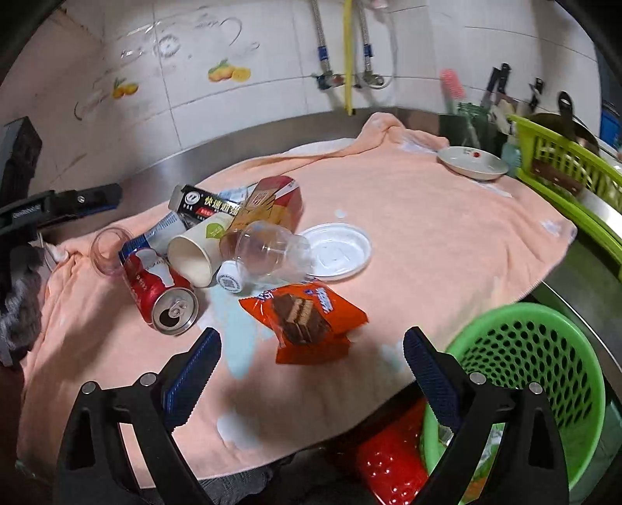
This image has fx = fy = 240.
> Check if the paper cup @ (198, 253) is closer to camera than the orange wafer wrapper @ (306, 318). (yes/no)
No.
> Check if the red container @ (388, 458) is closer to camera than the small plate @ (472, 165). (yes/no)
Yes.
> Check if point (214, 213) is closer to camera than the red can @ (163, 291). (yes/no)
No.
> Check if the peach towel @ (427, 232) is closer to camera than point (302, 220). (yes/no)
Yes.
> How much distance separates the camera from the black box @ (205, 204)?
313 millimeters.
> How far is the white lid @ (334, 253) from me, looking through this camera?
273 millimeters.
